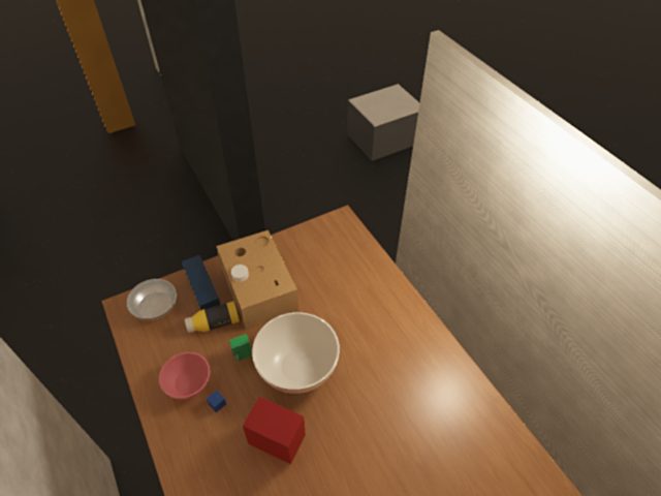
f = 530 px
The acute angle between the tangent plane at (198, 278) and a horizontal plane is 0 deg.
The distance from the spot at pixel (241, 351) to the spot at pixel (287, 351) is 9.4 cm.
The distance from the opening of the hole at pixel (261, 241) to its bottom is 0.7 cm.
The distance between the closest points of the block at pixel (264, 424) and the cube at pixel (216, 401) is 7.5 cm.
